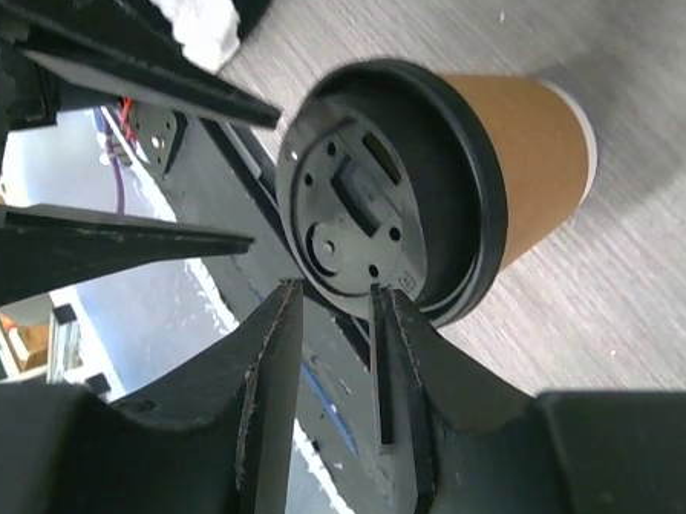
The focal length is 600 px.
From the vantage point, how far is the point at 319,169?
18.9 centimetres

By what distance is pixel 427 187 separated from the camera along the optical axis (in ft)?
0.52

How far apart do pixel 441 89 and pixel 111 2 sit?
3.42 inches

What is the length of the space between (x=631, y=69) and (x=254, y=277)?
30.0 centimetres

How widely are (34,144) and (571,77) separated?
0.75 metres

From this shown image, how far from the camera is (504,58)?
24.3 cm

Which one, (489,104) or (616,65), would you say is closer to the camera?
(489,104)

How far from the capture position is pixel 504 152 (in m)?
0.17

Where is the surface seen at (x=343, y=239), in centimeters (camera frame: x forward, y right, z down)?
(19.0, 0.0, -0.6)

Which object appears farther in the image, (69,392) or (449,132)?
(449,132)

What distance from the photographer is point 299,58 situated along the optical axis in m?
0.34

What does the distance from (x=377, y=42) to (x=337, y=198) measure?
5.46 inches

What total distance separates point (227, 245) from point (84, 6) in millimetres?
79

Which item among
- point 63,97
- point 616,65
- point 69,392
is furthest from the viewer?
point 63,97

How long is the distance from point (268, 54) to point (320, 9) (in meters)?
0.06

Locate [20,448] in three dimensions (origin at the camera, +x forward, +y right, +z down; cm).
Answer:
(3.3, -1.8, 1.1)

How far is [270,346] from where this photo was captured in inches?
4.01

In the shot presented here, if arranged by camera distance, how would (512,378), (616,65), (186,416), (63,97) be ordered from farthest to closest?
(63,97)
(512,378)
(616,65)
(186,416)

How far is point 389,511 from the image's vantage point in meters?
0.40

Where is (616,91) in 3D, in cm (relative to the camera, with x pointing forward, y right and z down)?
(21.4, 10.0, -6.1)

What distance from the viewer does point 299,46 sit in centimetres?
33.6

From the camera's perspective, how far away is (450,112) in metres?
0.16

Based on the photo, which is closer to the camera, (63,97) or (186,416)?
(186,416)
